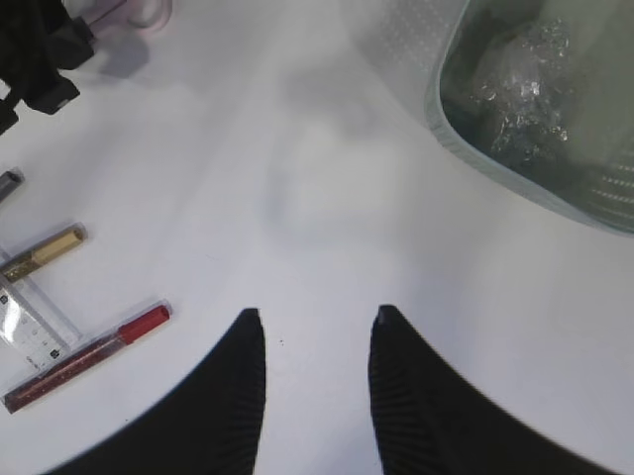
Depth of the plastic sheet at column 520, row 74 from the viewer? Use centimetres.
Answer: 29.0
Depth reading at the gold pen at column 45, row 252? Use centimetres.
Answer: 33.1
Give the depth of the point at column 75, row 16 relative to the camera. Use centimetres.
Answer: 33.1
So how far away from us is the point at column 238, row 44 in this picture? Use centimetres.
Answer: 33.0
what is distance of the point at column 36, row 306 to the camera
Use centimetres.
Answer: 34.2
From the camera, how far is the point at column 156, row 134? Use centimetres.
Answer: 33.5
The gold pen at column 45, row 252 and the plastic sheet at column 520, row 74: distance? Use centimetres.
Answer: 32.6
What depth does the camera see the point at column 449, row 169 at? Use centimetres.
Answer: 32.8
